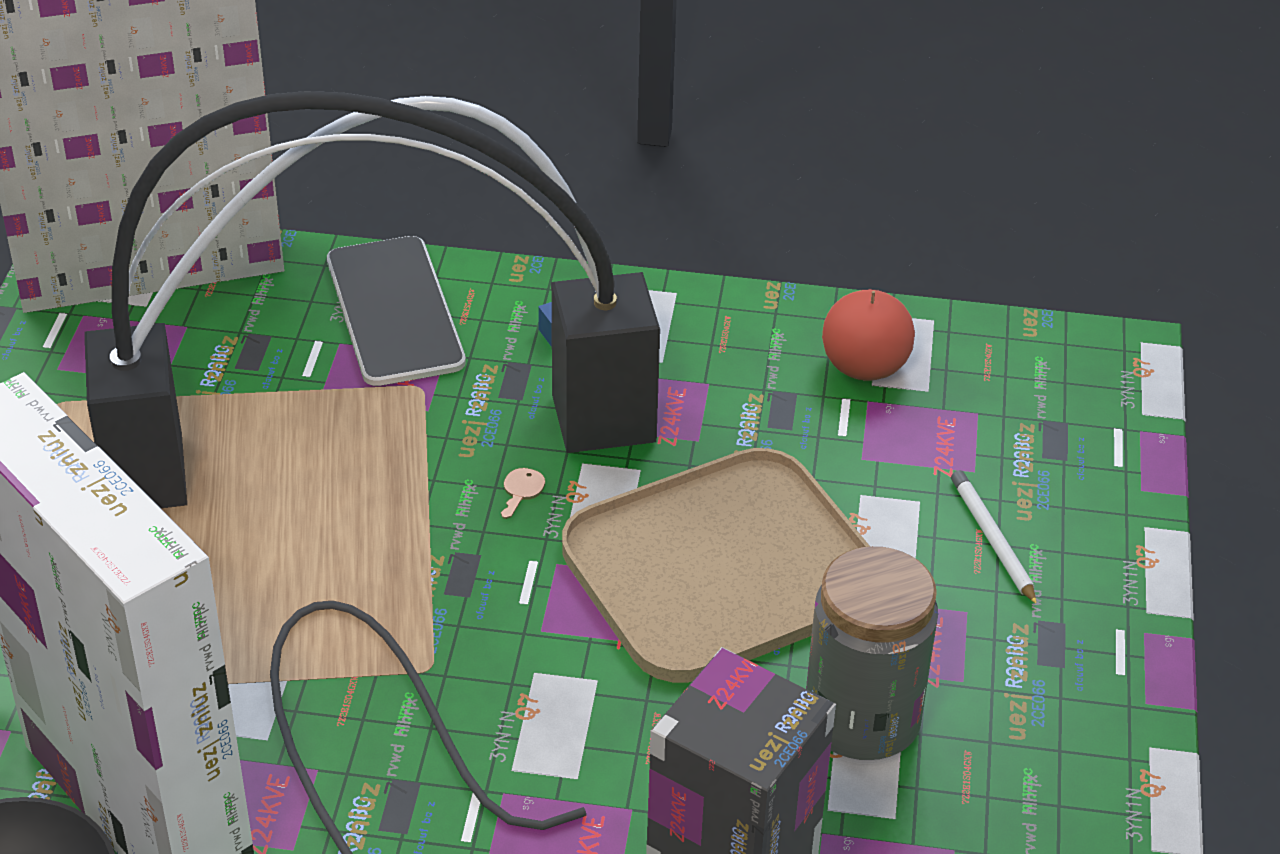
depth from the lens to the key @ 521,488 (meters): 1.63
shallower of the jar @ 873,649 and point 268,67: jar @ 873,649
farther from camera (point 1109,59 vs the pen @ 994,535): point 1109,59
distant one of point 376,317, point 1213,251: point 1213,251
